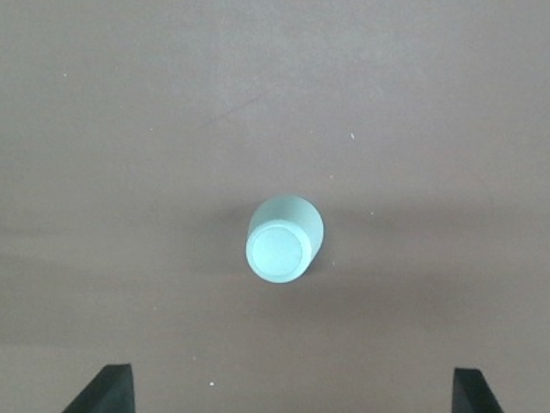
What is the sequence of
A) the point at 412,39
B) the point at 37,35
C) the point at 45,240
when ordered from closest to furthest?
the point at 412,39 < the point at 37,35 < the point at 45,240

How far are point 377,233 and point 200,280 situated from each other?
18.6 cm

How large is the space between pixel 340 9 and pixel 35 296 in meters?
0.424

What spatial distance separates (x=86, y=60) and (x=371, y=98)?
280mm

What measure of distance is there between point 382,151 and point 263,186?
0.123 metres

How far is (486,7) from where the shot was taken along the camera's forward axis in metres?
0.492

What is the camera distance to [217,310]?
57.1cm

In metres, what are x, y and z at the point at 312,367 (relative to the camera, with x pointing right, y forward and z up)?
(0.040, 0.570, -0.167)

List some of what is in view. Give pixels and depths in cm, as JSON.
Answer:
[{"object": "mint cup", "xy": [283, 240], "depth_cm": 46.0}]

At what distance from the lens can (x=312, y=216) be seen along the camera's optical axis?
20.60 inches

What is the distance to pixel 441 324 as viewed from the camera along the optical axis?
548 mm

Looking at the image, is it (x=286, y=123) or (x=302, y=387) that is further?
(x=302, y=387)

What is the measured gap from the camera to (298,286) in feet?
1.828

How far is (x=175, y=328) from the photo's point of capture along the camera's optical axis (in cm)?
57.8

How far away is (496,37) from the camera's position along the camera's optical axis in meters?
0.495

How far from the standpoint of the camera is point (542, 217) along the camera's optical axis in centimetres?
51.9

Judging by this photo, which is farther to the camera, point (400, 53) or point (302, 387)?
point (302, 387)

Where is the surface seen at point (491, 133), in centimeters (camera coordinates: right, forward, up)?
(21.3, 51.1, 7.2)
